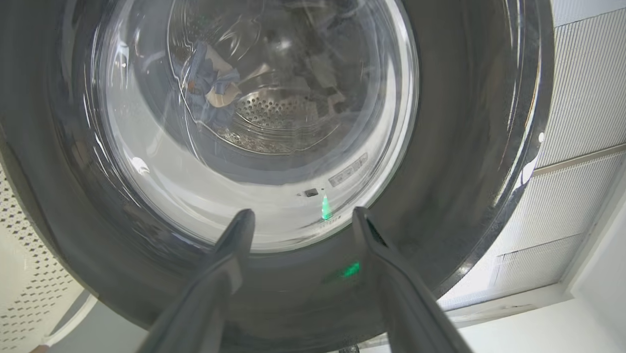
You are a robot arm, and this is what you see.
Estimate how far from the lens the spot at [542, 279] is. (in feet) No need to be exact. Write numbers in words.

six feet

Depth to the spot at [520, 259], please. (in feet) No need to be exact. Write numbers in words.

six feet

So how far away from us is the spot at [563, 247] in this picture, in feet? No need to be exact. Write numbers in words.

six feet

In terms of depth, which comes first from the camera: the spot at [44, 316] or the spot at [552, 262]?

the spot at [44, 316]

Judge whether the spot at [536, 231] lies more than 3.4 feet away from the camera.

yep

Is the spot at [535, 248] nearer than 3 feet to the camera or not?

nope

Can you estimate how far the spot at [536, 231] is from the spot at [44, 316], in feet? No need to be exact. Write numbers in words.

eight feet

